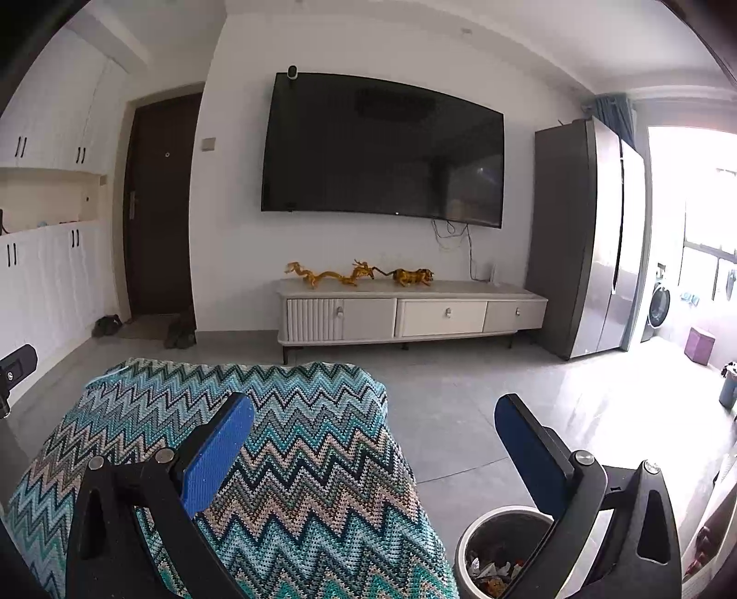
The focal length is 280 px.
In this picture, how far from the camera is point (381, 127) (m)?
1.43
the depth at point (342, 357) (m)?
1.59
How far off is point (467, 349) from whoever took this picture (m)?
1.82
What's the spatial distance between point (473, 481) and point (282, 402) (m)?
0.72
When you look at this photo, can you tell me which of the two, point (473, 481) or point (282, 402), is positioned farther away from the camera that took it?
point (473, 481)
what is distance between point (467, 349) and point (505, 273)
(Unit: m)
0.69
